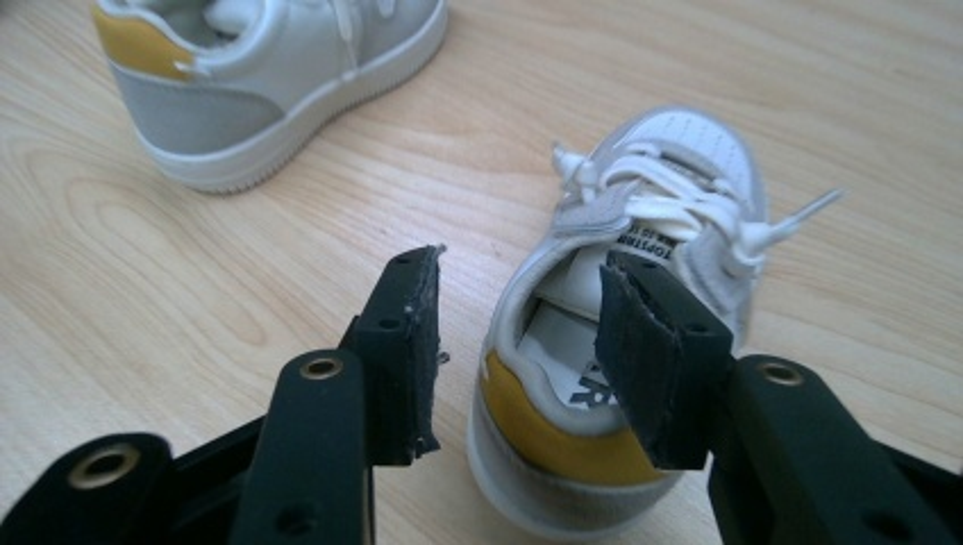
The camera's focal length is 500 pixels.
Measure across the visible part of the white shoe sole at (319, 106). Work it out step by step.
Real size: about 13.3 cm
Endpoints: (167, 175), (432, 56)
Size in the image = sqrt((432 - 167)^2 + (175 - 56)^2) = 290 px
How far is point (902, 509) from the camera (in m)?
0.05
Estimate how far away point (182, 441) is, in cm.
16.0
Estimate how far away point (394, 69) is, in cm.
23.3
